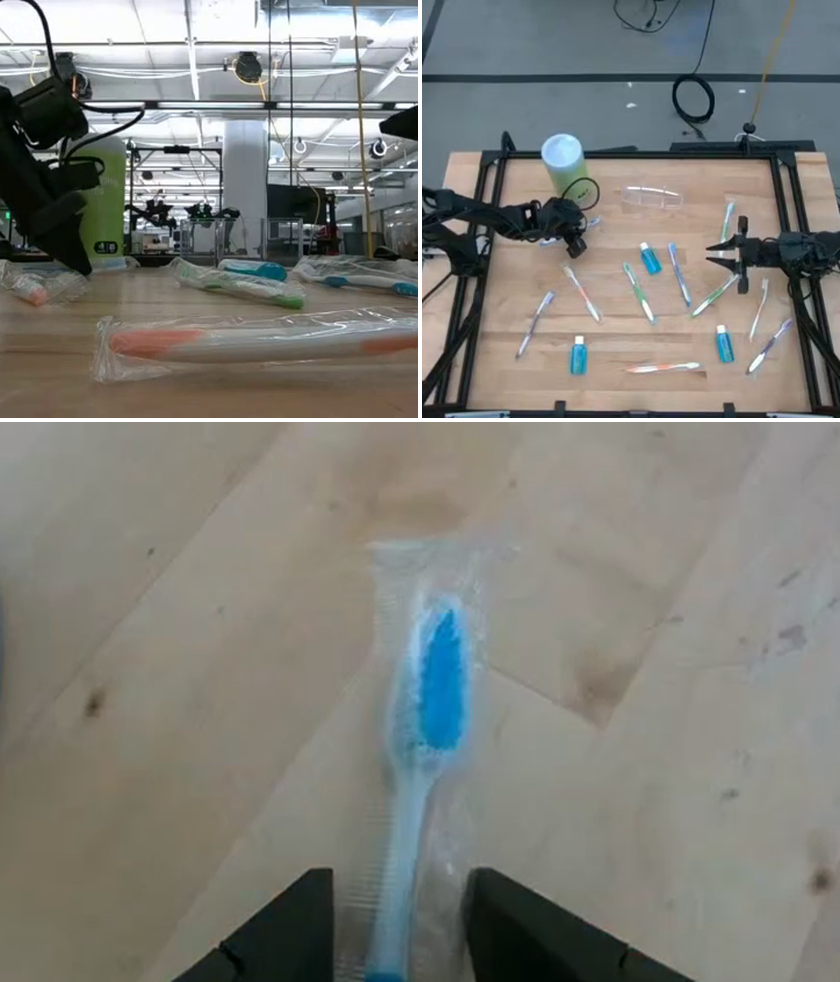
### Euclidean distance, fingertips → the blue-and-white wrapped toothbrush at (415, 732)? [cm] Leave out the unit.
2.9

